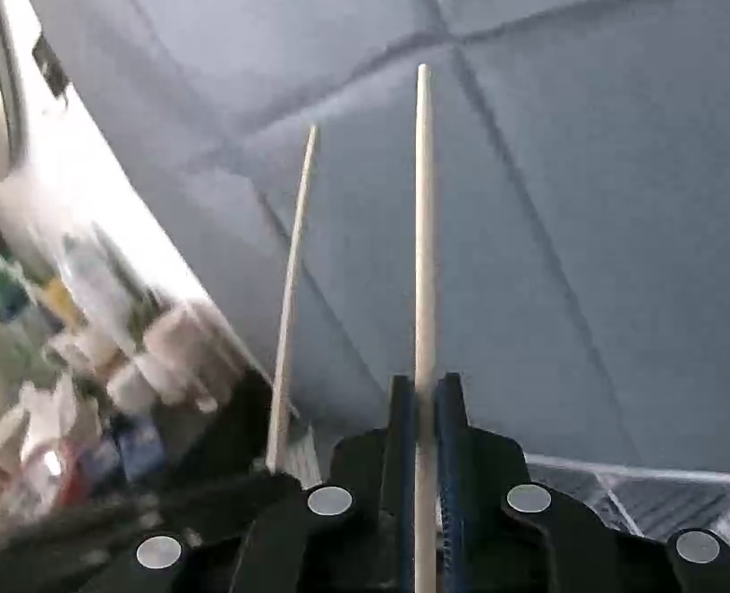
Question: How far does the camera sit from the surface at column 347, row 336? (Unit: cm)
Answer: 43.7 cm

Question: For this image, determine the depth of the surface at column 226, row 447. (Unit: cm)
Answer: 57.7 cm

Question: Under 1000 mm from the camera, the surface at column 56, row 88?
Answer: Yes

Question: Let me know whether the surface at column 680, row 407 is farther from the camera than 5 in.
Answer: Yes

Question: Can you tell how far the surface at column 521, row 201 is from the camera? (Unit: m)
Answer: 0.253 m

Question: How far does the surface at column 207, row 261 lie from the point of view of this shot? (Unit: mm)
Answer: 500 mm

